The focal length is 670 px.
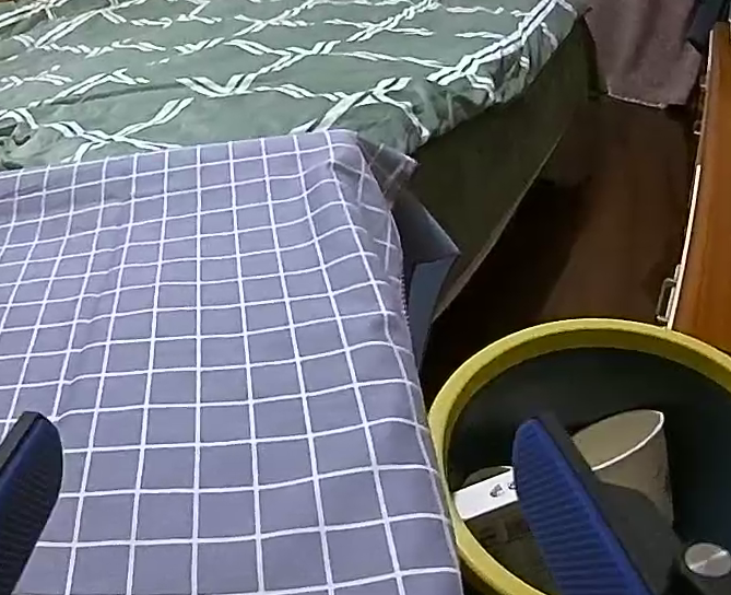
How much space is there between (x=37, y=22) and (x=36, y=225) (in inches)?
74.57

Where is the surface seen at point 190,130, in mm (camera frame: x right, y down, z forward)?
(-287, -275, 1060)

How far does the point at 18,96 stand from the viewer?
1333mm

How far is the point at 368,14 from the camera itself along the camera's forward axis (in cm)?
168.9

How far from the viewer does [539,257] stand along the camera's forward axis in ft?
6.113

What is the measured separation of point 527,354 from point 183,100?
972mm

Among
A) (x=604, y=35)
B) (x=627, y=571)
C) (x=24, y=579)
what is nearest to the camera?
(x=627, y=571)

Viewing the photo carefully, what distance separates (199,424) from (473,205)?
42.49 inches

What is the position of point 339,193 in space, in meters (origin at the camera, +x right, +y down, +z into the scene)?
(-0.018, -0.073, 0.467)

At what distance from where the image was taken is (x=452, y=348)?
1548mm

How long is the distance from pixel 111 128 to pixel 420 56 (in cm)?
64.9

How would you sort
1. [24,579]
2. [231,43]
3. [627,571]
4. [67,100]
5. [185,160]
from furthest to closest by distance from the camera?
1. [231,43]
2. [67,100]
3. [185,160]
4. [24,579]
5. [627,571]

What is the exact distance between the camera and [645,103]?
8.767 ft

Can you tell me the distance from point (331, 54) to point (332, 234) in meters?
1.080

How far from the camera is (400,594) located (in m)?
0.239

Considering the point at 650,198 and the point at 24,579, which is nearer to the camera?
the point at 24,579

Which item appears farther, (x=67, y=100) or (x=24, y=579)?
(x=67, y=100)

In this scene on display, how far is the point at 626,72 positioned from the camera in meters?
2.646

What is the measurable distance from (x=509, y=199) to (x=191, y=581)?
4.499 ft

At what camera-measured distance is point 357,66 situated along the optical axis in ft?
4.183

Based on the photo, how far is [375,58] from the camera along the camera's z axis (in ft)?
4.409

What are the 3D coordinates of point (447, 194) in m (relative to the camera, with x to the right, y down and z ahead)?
(0.150, -0.185, 1.205)
